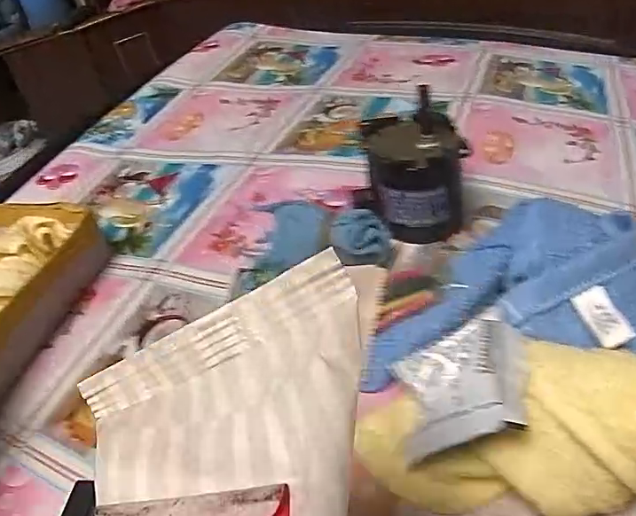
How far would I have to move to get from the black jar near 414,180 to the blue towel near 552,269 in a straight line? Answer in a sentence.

The distance is about 3.8 inches.

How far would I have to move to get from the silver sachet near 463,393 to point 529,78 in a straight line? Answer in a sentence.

The distance is about 17.1 inches.

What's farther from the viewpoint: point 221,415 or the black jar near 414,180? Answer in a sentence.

The black jar near 414,180 is farther.

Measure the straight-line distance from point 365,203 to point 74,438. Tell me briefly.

Just about 8.7 inches.

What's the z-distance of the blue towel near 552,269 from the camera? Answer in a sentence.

The blue towel near 552,269 sits about 9.8 inches away.

